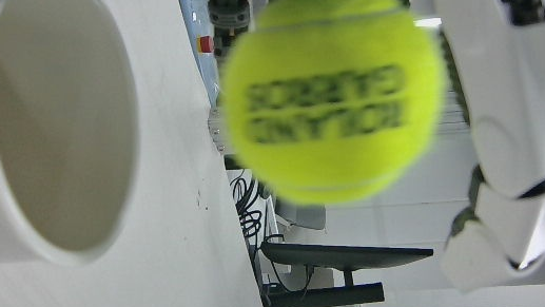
In the real world, how wide is the ball? -> approx. 4.7 cm
So how far away from us is the ball in this picture? -> approx. 10.0 cm
